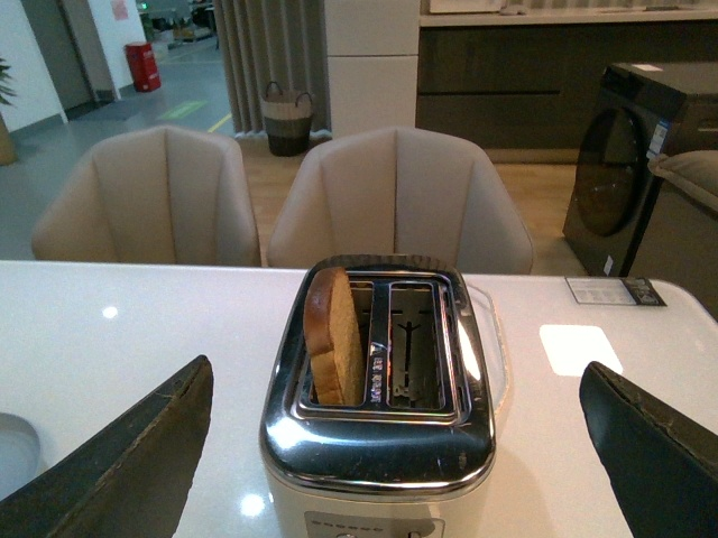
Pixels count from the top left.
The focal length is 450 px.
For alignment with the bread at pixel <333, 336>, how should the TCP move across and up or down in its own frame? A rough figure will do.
3 cm left, 12 cm down.
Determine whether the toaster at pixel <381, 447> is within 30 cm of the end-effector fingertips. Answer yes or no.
Yes.
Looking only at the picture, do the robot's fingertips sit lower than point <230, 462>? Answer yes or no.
No.
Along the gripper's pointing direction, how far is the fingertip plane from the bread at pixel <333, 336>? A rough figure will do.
Approx. 17 cm.
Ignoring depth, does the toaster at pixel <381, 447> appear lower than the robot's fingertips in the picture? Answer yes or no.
Yes.
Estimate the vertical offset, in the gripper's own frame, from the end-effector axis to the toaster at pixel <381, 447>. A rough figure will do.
16 cm down.
